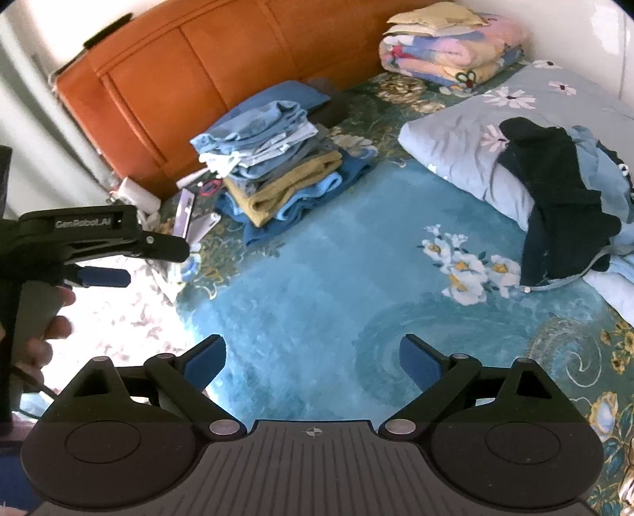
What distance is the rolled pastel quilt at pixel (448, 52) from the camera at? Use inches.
28.1
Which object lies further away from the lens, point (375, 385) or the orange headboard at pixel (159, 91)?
orange headboard at pixel (159, 91)
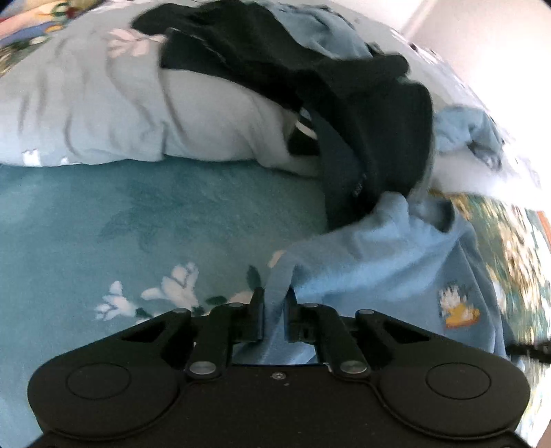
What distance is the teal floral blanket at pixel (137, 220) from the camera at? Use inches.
7.6
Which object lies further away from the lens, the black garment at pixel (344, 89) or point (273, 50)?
point (273, 50)
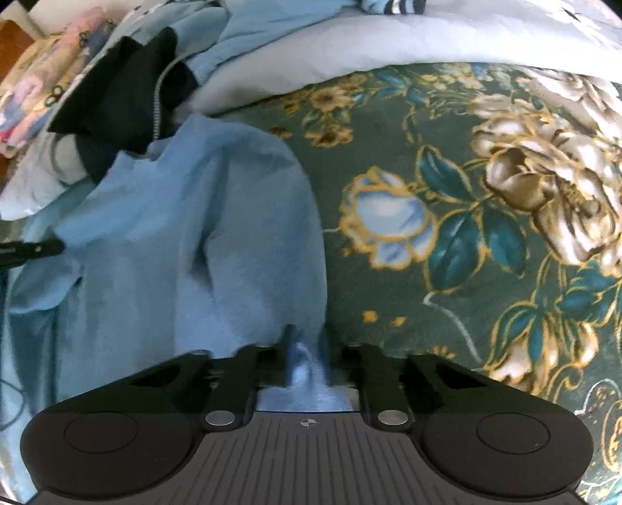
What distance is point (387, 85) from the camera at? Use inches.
9.6
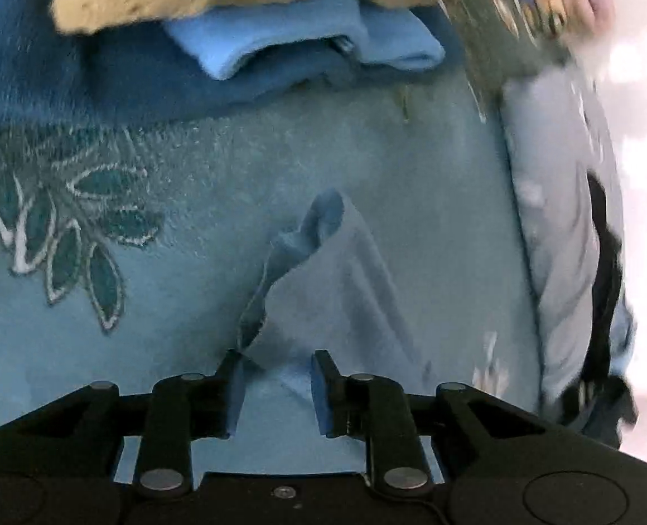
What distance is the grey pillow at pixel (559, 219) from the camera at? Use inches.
15.4
